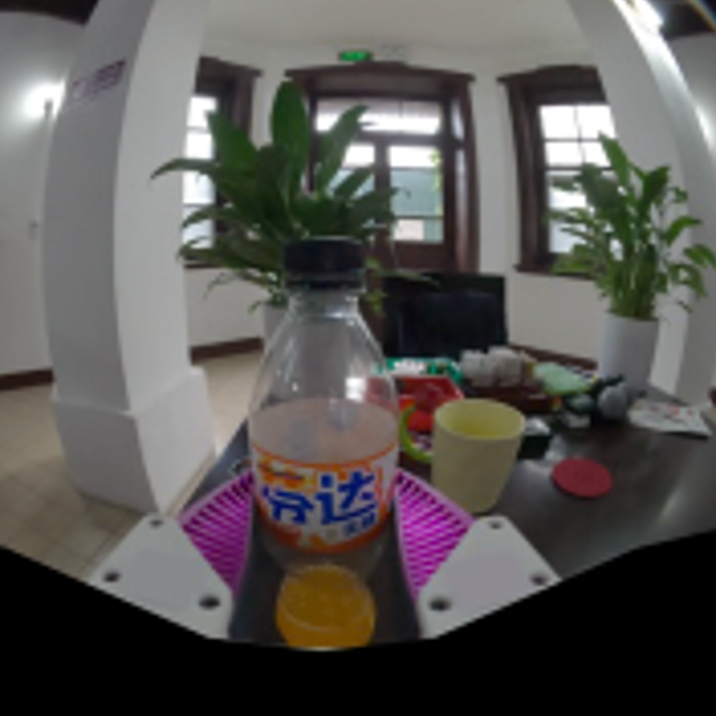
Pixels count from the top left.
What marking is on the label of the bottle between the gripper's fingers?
Large blue Chinese characters

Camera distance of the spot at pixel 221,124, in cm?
Approx. 46.4cm

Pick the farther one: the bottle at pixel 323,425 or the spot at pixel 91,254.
The spot at pixel 91,254

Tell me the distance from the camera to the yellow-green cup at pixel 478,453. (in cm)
Approx. 29.2cm

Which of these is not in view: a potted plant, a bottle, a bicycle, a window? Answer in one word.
Bicycle

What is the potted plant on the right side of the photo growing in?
It is growing in a white pot.

